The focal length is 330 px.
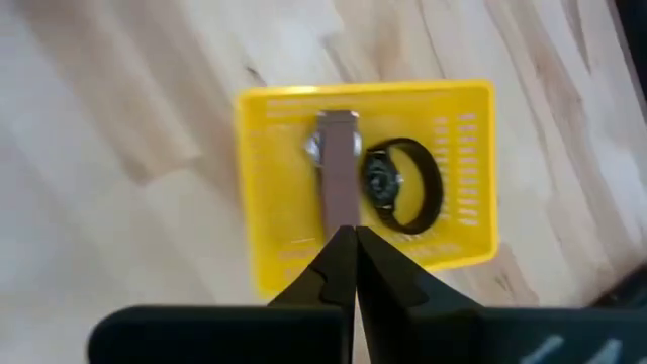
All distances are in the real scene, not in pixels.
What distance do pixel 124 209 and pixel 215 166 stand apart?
0.06m

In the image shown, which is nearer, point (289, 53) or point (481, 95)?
point (481, 95)

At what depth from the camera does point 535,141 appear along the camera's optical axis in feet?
0.91

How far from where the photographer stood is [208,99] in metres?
0.21

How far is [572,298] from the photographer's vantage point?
0.30 meters

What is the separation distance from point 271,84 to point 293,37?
3.5cm

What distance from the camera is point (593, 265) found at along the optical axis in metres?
0.30

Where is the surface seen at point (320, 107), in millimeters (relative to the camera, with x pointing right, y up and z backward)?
(-2, 49, -212)

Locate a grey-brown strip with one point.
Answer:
[340, 219]

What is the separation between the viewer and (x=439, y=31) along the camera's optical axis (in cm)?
24.7

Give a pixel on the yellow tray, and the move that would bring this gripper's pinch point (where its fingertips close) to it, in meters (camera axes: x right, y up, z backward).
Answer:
[273,182], offset (-0.046, 0.020, -0.118)

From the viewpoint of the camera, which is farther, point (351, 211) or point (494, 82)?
point (494, 82)

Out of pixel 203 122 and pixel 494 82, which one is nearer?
pixel 203 122

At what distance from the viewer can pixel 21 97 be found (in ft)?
0.63

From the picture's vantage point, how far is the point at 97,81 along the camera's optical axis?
0.20 metres

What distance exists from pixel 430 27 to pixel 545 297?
25.6 centimetres

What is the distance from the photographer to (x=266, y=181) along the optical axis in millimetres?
225

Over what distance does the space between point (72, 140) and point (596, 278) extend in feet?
1.45

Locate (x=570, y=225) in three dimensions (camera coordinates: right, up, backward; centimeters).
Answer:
(22.2, -3.8, -29.4)
